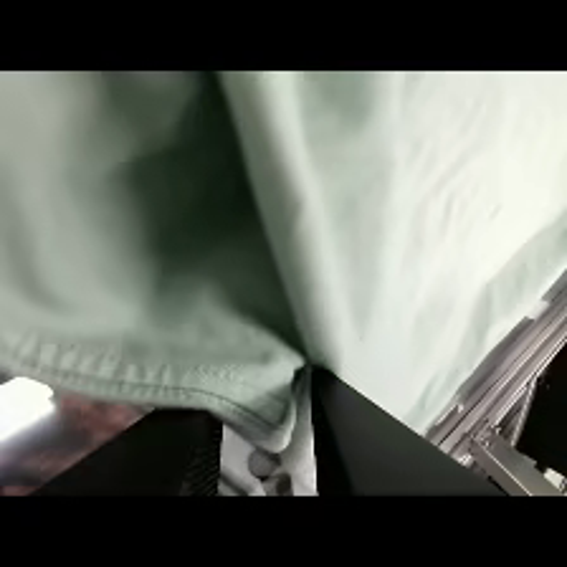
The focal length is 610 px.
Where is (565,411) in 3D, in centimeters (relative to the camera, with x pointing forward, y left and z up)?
(61.1, -30.3, -11.9)

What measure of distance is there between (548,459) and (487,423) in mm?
167

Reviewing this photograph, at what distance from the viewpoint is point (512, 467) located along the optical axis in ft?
1.594

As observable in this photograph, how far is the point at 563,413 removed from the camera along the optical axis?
61.3cm

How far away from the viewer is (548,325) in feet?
2.108

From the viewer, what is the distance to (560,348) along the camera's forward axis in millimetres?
623

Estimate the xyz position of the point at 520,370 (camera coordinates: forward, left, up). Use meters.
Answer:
(0.583, -0.245, -0.074)

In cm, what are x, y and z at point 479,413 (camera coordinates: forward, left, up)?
(53.2, -18.8, -10.5)

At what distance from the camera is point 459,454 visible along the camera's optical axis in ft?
1.652

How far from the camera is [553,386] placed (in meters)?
0.617

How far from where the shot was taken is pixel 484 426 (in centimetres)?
52.2

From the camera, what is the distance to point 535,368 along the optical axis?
589mm

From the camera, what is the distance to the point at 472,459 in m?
0.514
